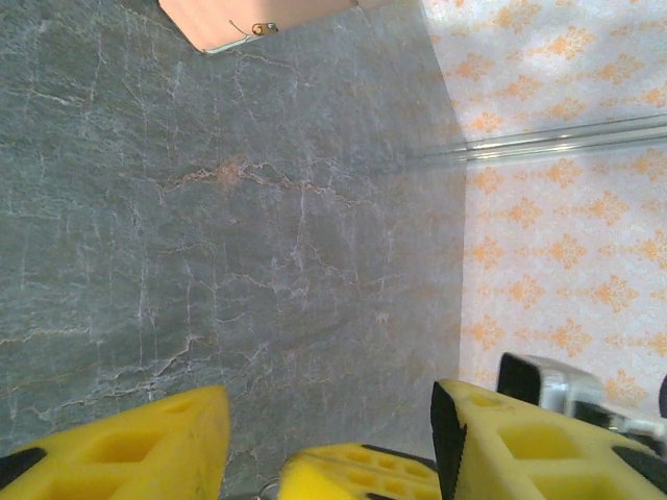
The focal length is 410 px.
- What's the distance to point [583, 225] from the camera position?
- 677 millimeters
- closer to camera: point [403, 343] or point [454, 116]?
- point [403, 343]
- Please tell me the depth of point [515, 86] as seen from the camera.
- 631 millimeters
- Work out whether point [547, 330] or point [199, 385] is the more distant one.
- point [547, 330]
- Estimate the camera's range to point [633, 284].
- 621 millimeters
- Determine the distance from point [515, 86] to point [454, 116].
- 98 millimeters
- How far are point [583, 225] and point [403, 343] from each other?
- 471 millimeters
